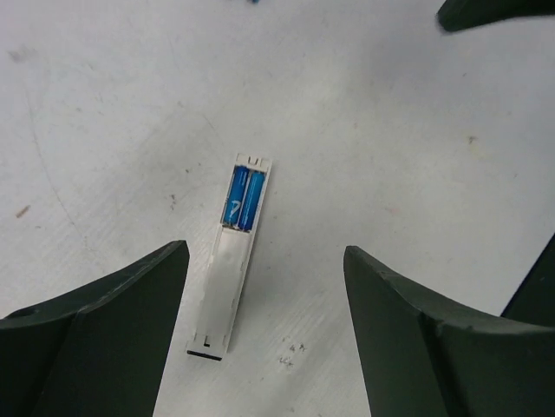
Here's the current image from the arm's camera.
Q: closer one? the remote control at (231, 278) / the surface at (97, 16)
A: the remote control at (231, 278)
Q: which of the surface at (165, 340) and the surface at (309, 393) does the camera see from farther away
A: the surface at (309, 393)
Q: From where this photo was taken, how far away is the surface at (486, 135)?
A: 30.1 cm
Q: How far away from the viewer does the surface at (545, 283) sit?
A: 28.7 cm
